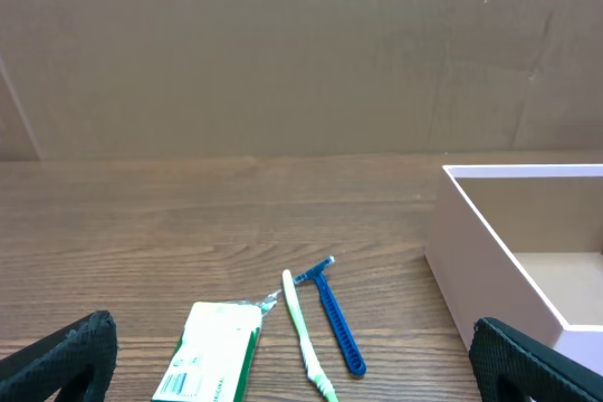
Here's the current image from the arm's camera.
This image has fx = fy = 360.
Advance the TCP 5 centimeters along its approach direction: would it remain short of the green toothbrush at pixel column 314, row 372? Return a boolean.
True

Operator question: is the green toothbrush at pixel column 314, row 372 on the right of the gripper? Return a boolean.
True

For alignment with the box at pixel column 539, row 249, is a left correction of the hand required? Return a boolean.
False

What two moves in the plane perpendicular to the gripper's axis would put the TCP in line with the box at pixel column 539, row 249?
Right by 26 centimeters / down by 14 centimeters.

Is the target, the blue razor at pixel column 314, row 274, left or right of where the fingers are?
Right.

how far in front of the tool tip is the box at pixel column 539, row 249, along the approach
~25 centimeters.

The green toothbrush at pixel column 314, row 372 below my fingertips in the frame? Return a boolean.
True.

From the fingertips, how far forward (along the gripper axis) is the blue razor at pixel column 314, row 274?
~21 centimeters.

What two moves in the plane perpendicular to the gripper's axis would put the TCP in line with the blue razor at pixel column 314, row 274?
Right by 2 centimeters / down by 14 centimeters.

